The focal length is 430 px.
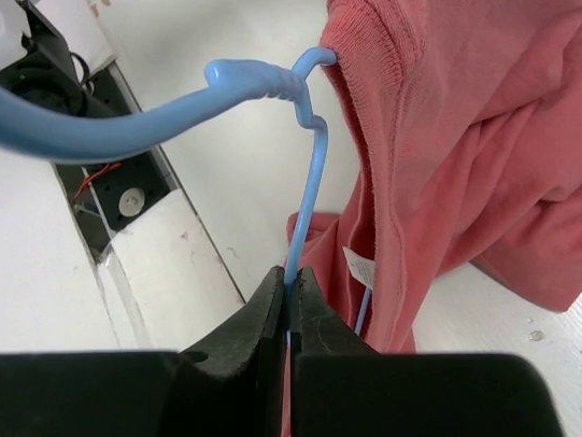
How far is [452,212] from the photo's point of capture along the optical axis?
0.834ft

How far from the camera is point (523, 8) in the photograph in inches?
8.05

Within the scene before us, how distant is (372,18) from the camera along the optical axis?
0.108 m

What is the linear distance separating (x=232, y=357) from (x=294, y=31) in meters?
0.403

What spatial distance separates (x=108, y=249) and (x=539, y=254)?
37.7 centimetres

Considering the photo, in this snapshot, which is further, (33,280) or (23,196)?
(23,196)

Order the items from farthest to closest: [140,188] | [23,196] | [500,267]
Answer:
[23,196] > [140,188] > [500,267]

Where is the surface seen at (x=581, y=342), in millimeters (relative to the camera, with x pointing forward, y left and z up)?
(260, -184, -79)

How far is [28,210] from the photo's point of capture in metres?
0.487

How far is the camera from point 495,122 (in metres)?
0.259

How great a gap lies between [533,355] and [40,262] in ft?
1.524

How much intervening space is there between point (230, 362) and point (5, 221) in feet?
1.742

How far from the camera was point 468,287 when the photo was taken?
293mm

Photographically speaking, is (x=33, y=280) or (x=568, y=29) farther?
(x=33, y=280)

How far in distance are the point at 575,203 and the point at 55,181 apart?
1.628ft

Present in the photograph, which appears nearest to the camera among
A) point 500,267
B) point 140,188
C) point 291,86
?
point 291,86

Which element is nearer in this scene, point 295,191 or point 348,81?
point 348,81

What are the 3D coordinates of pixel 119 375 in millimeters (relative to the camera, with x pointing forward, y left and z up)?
(33, 13, -12)

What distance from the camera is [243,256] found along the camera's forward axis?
0.367 m

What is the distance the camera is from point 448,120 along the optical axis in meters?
0.222

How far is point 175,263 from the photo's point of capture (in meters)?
0.391

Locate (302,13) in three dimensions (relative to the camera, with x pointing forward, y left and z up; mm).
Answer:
(421, -12, 204)

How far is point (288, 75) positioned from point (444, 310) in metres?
0.253
